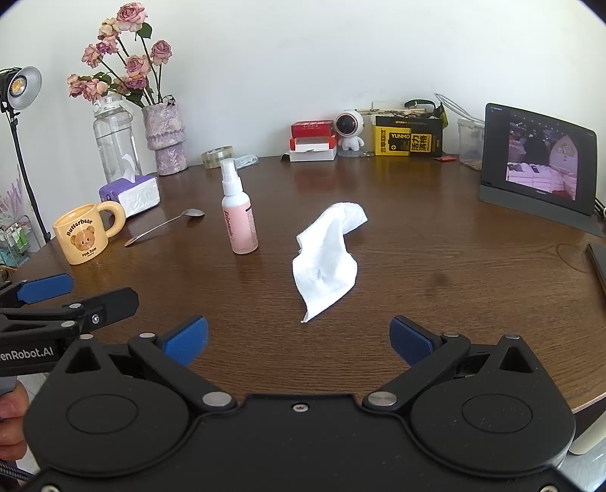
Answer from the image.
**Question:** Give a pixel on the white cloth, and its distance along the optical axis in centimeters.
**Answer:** <329, 261>, 27.1 centimetres

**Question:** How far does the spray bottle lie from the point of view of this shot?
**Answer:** 31.8 centimetres

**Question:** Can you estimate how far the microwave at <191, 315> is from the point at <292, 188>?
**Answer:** microwave not found

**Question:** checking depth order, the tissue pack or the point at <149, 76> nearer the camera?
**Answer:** the tissue pack

